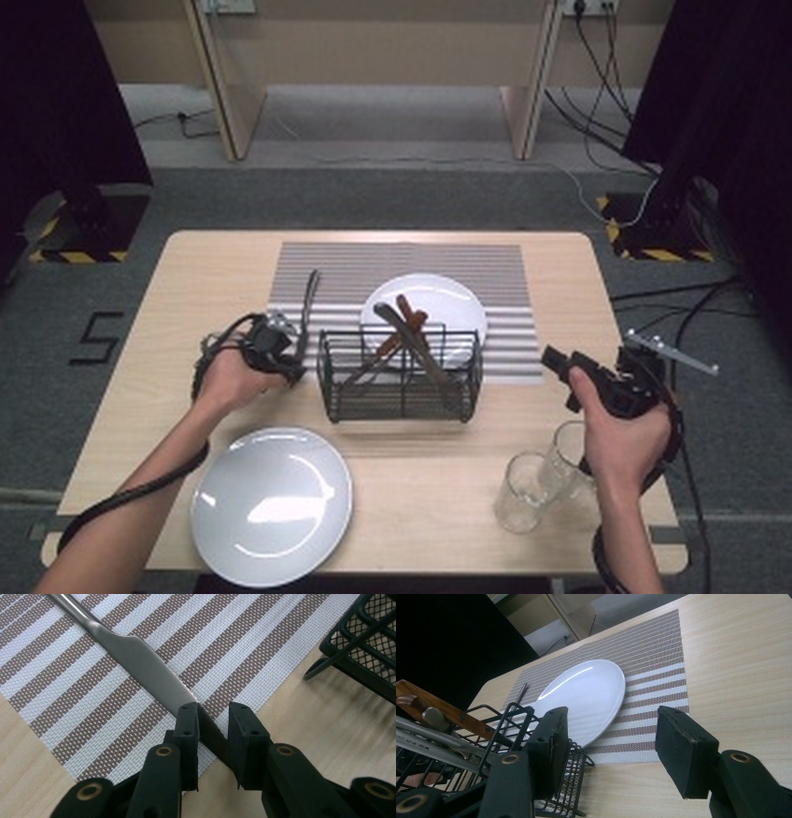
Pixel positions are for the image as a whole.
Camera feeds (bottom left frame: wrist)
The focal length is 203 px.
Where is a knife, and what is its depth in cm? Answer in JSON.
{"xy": [135, 664], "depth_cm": 11.8}
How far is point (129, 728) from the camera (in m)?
0.117
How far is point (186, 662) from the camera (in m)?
0.125
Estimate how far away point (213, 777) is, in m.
0.108
